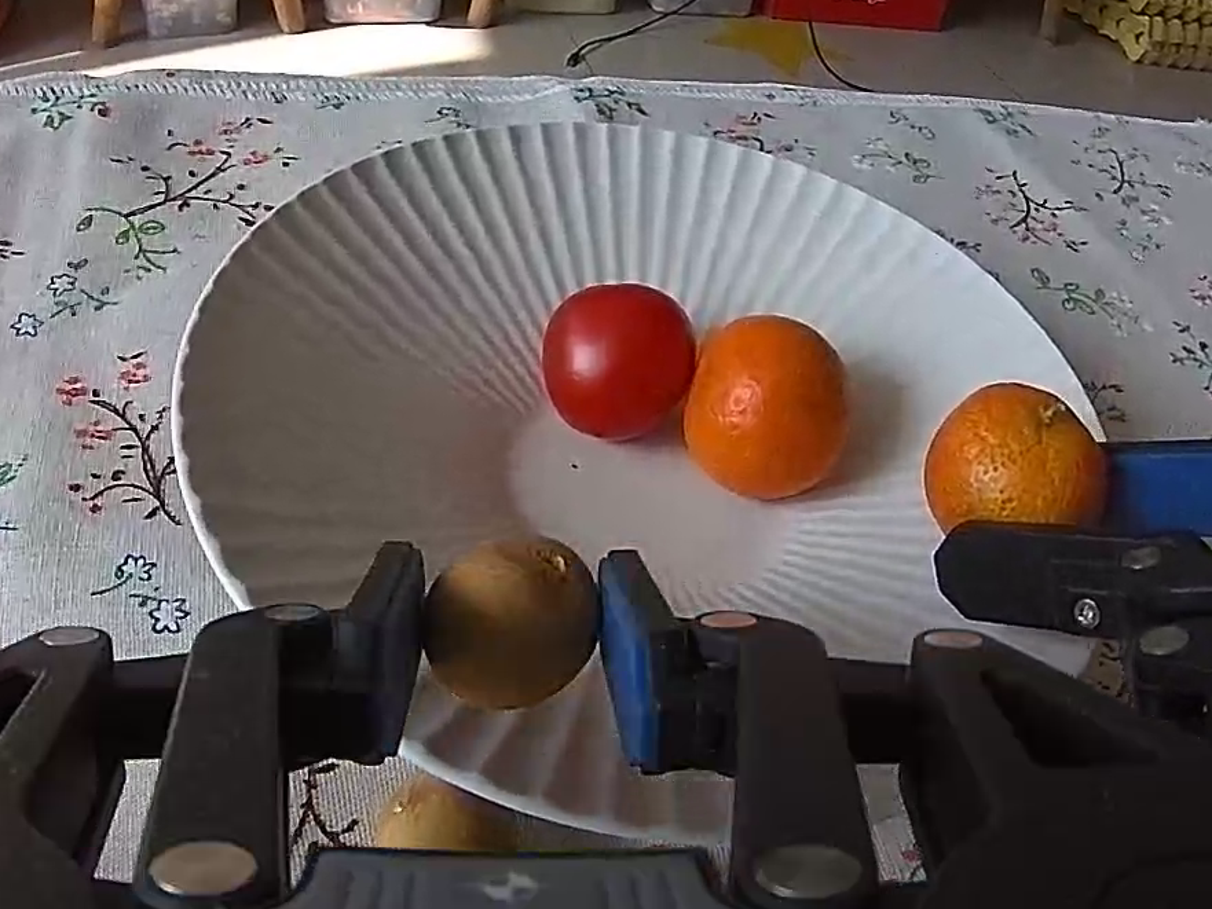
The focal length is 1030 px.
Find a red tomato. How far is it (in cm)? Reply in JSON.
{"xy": [619, 358], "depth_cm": 23.5}
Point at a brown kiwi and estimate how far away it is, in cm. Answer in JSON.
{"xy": [513, 623], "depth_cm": 13.6}
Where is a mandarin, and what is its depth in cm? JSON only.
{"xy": [768, 406], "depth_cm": 21.8}
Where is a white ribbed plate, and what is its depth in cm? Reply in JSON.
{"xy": [403, 248], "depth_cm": 26.0}
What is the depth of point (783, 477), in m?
0.224
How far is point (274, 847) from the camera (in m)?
0.064
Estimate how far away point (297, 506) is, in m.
0.192
